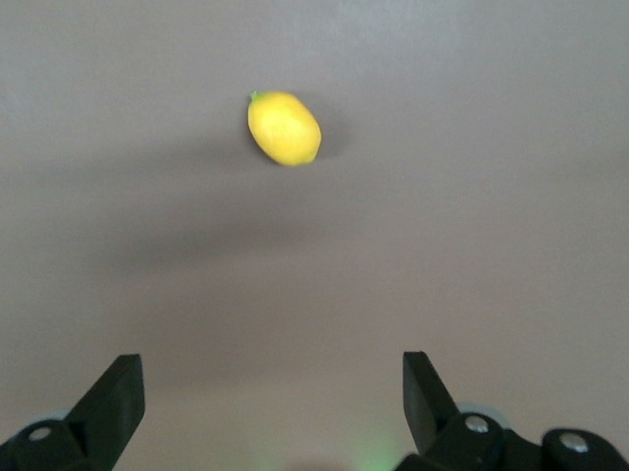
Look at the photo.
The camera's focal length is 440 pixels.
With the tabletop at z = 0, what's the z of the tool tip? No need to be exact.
roughly 0.37 metres
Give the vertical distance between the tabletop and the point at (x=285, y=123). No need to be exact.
roughly 0.05 metres
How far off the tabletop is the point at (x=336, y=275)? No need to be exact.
roughly 0.00 metres
